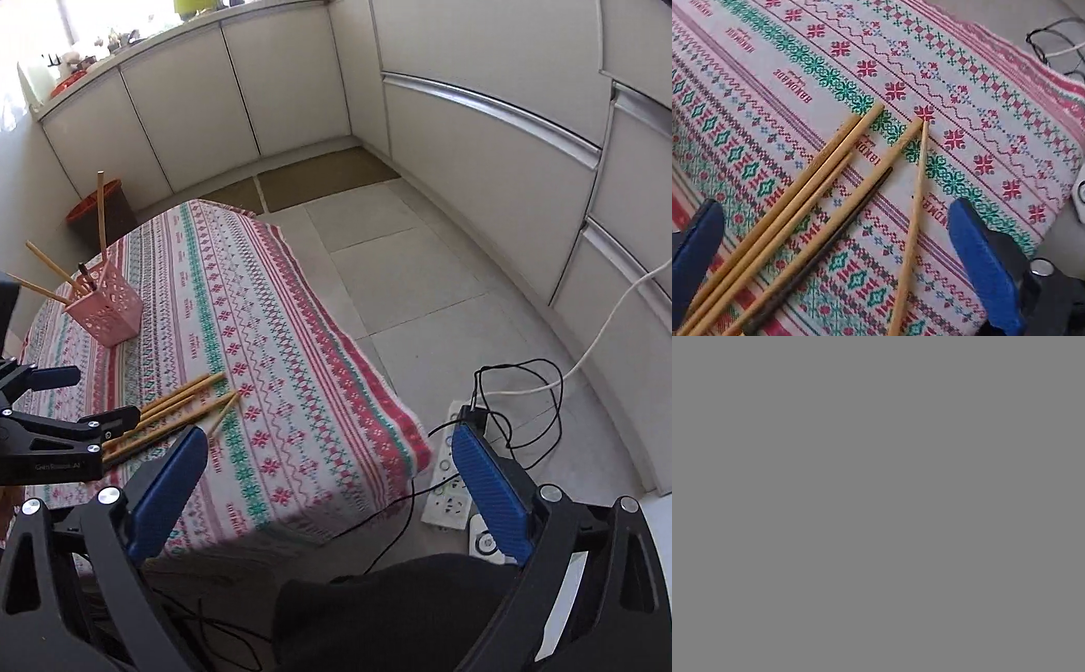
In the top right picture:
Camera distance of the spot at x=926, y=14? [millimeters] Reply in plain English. Seen from the camera, the spot at x=926, y=14 lies at a depth of 250 mm.
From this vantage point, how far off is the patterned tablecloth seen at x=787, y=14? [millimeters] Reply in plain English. Along the camera's viewing axis, the patterned tablecloth seen at x=787, y=14 is 250 mm out.
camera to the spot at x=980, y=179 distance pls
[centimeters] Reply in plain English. The spot at x=980, y=179 appears at a camera distance of 22.1 cm.
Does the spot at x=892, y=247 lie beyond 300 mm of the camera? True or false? false
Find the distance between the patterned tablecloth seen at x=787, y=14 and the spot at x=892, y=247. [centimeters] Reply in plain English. The estimated distance from the spot at x=892, y=247 to the patterned tablecloth seen at x=787, y=14 is 21.2 cm.
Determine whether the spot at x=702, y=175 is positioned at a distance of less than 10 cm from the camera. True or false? false
